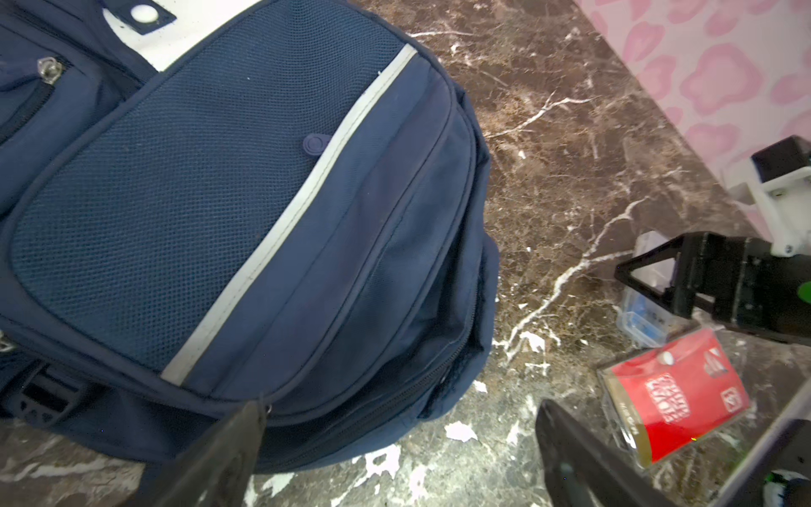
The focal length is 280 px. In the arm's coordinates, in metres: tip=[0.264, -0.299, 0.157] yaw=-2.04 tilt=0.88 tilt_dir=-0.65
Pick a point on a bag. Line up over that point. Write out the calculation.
Bag: pixel (219, 197)
Where the gripper would land: (363, 401)
Error right in the image ≈ -0.086 m
Error up in the image ≈ 0.096 m
Image right, in the arm's axes = (cos(yaw), sin(yaw)) = (cos(-2.04), sin(-2.04)) = (-0.452, -0.892)
Image up, in the arm's axes = (-sin(yaw), cos(yaw)) = (0.892, -0.452)
Move = error right * image right + error up * image up = -0.086 * (-0.452, -0.892) + 0.096 * (0.892, -0.452) = (0.125, 0.033) m
Goal = tip + move = (0.264, -0.299) + (0.125, 0.033) = (0.389, -0.266) m
Distance to move = sqrt(0.125^2 + 0.033^2) = 0.129 m
Lined up already (within 0.02 m)? 0.129 >= 0.02, so no
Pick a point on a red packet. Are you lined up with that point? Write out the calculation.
Red packet: pixel (676, 403)
Where the gripper would land: (363, 401)
Error right in the image ≈ 0.310 m
Error up in the image ≈ -0.010 m
Image right, in the arm's axes = (cos(yaw), sin(yaw)) = (cos(-2.04), sin(-2.04)) = (-0.452, -0.892)
Image up, in the arm's axes = (-sin(yaw), cos(yaw)) = (0.892, -0.452)
Move = error right * image right + error up * image up = 0.310 * (-0.452, -0.892) + (-0.010) * (0.892, -0.452) = (-0.149, -0.272) m
Goal = tip + move = (0.264, -0.299) + (-0.149, -0.272) = (0.115, -0.571) m
Distance to move = sqrt((-0.149)^2 + (-0.272)^2) = 0.310 m
Lined up (within 0.02 m)? 0.310 >= 0.02, so no
